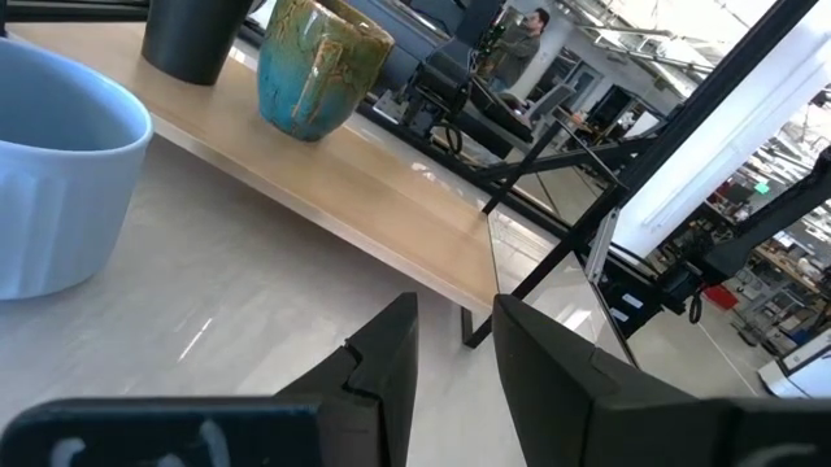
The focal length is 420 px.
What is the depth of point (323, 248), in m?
0.336
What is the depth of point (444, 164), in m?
0.769
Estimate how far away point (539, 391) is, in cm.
7.5
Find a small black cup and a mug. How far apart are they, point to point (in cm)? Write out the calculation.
Small black cup: pixel (195, 31), depth ≈ 33.9 cm
Mug: pixel (318, 65), depth ≈ 33.0 cm
Offset across the image ≈ 10.8 cm
Depth offset = 33.9 − 33.0 = 0.9 cm
Distance = √(offset across the image² + depth offset²) = √(10.8² + 0.9²) = 10.8 cm
